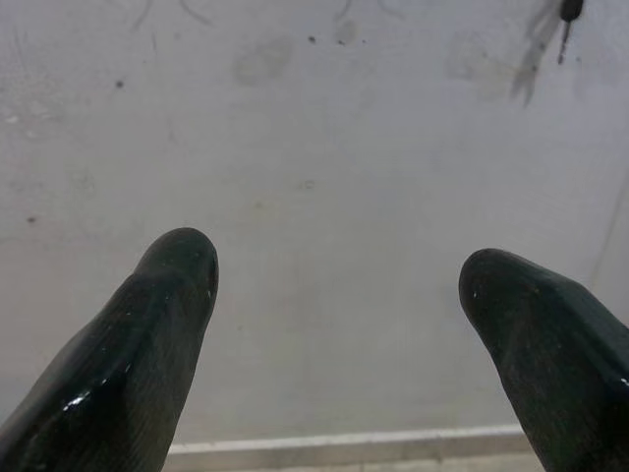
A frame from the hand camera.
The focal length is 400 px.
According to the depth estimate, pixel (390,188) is 562 millimetres from the camera.
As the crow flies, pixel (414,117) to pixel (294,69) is 164 millimetres.
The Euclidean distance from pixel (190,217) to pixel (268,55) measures 247 millimetres.
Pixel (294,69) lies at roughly 482 millimetres from the camera.
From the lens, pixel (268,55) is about 474 millimetres away.
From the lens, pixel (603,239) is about 622 millimetres away.
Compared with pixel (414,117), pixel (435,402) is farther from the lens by 287 millimetres.
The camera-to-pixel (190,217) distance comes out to 573 millimetres.
